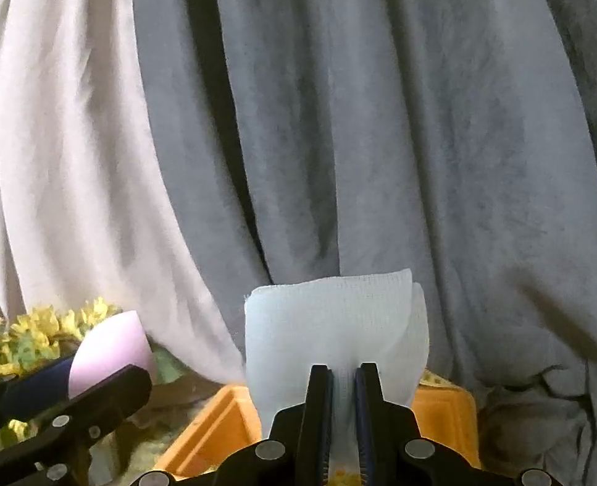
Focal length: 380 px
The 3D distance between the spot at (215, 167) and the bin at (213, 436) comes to two hundred ninety-eight millimetres.
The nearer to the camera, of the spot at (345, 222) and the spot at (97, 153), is the spot at (345, 222).
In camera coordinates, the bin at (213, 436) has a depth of three hundred seventy-seven millimetres.
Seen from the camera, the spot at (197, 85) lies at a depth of four hundred two millimetres.
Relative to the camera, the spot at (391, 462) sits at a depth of seventy-two millimetres.
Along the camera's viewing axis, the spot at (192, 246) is four hundred seventy-five millimetres out.
